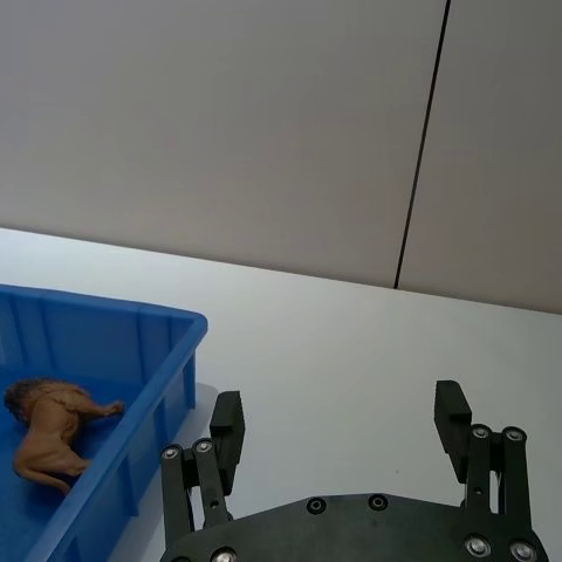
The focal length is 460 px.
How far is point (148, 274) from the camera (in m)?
0.549
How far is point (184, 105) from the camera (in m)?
0.531
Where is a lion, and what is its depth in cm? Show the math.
Pixel: (53, 427)
Opposite edges: (32, 481), (71, 384)
Span in pixels = √((71 − 32)² + (481 − 384)²) = 105 px
Physical span ≈ 6.6 cm
Distance = focal length × physical span / span in pixels = 460 × 6.6 / 105 = 28.9 cm
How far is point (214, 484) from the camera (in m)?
0.127
